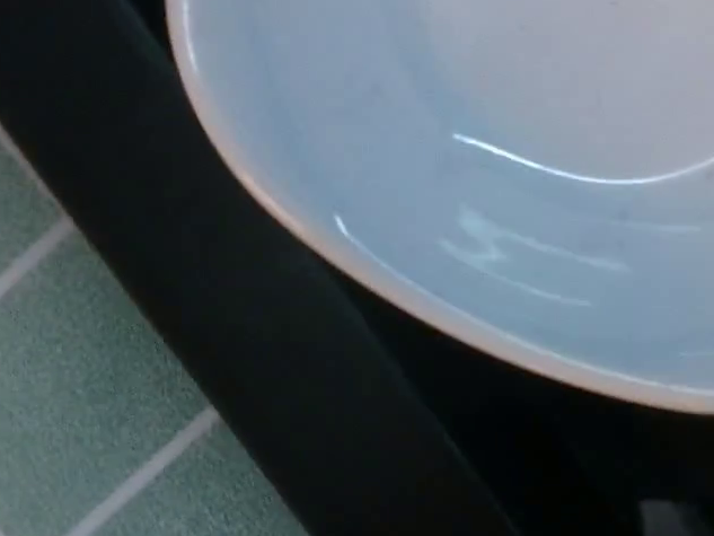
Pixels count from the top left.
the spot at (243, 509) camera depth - 17.7 cm
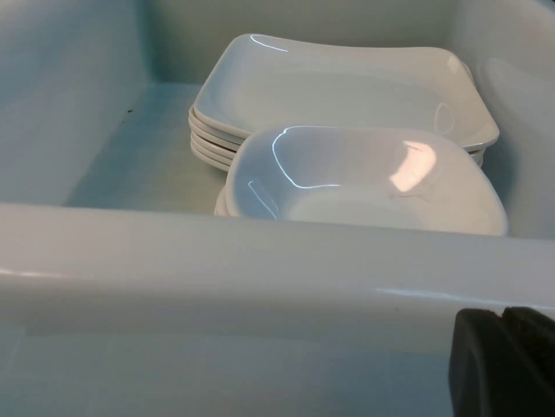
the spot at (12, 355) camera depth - 14.8 cm
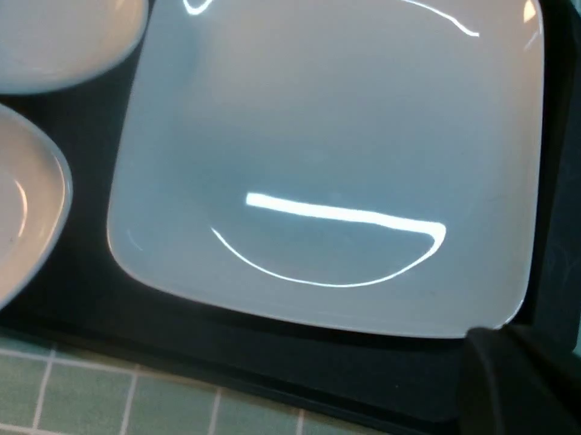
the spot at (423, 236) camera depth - 32.8 cm
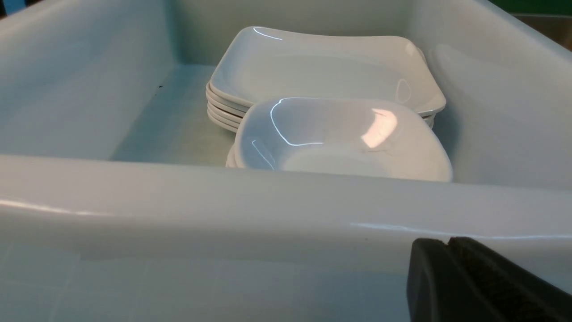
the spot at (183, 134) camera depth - 43.3 cm
